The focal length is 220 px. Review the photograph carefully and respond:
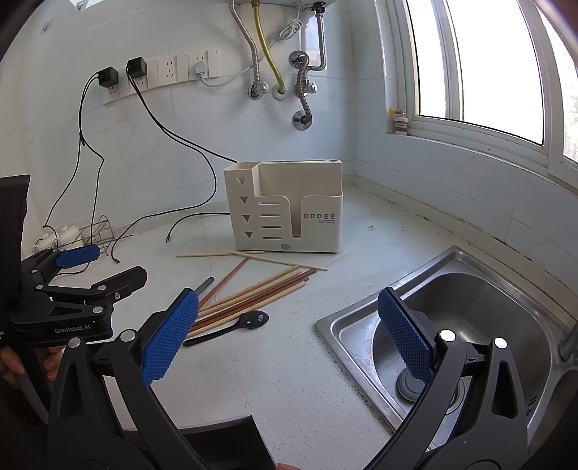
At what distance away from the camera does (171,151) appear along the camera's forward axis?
1.767 feet

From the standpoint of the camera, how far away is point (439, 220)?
503 mm

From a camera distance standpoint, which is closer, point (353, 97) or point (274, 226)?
point (274, 226)

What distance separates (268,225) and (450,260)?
1.286 feet

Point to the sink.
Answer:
[488, 289]

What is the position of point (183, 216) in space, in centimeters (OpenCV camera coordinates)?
(-32.2, -4.3, 62.6)

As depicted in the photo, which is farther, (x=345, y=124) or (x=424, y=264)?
(x=345, y=124)

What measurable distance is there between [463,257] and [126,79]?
0.945 m

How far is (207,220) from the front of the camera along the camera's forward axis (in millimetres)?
617

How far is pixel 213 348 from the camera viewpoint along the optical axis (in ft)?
0.840

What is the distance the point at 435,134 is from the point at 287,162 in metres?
0.465

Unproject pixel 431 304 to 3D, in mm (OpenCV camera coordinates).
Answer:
(284, 149, 359)

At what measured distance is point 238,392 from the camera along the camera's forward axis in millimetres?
200

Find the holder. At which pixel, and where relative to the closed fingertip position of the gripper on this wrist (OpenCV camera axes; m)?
(285, 210), offset (-0.007, -0.073, 0.274)

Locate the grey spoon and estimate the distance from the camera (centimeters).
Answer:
(204, 284), 36.8 centimeters

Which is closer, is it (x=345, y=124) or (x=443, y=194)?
(x=443, y=194)

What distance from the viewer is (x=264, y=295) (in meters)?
0.343

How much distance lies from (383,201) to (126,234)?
0.823 metres

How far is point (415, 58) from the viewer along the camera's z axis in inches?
18.05

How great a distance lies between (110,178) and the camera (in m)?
0.484
